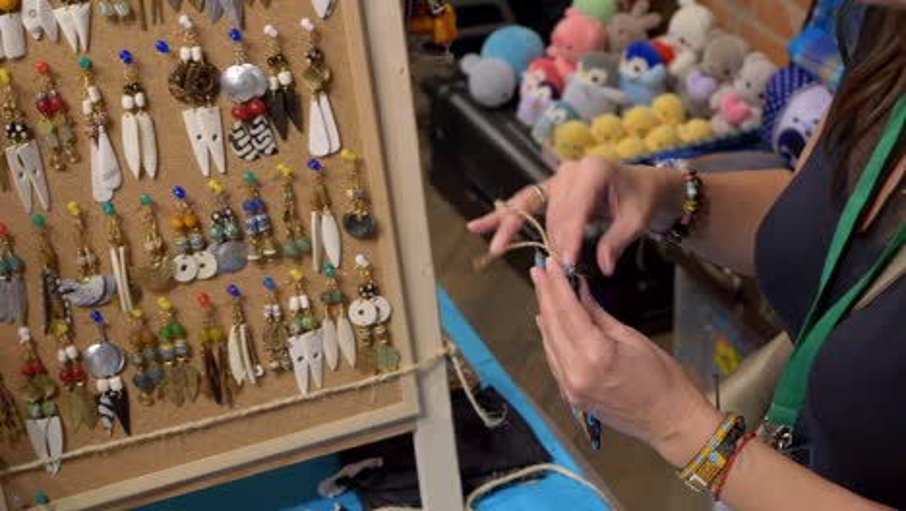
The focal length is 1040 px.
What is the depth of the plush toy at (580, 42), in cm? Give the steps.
Endpoints: (549, 57), (598, 21)
Actual span ≈ 14.0 cm
Span in the image = √((598 − 549)² + (57 − 21)²) = 61 px
Depth = focal length × actual span / span in the image = 1040 × 14.0 / 61 = 238.7 cm
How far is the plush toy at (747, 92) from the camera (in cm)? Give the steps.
Endpoints: (754, 51), (727, 133)
Actual span ≈ 17.1 cm
Span in the image = √((754 − 727)² + (133 − 51)²) = 86 px
Depth = focal length × actual span / span in the image = 1040 × 17.1 / 86 = 206.8 cm
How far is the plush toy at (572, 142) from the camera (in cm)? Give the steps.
Endpoints: (551, 140), (592, 140)
Actual span ≈ 8.4 cm
Span in the image = 592 − 551 = 41 px
Depth = focal length × actual span / span in the image = 1040 × 8.4 / 41 = 213.1 cm
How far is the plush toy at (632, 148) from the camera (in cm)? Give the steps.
Endpoints: (617, 151), (644, 143)
Actual span ≈ 5.6 cm
Span in the image = √((644 − 617)² + (151 − 143)²) = 28 px
Depth = focal length × actual span / span in the image = 1040 × 5.6 / 28 = 208.0 cm
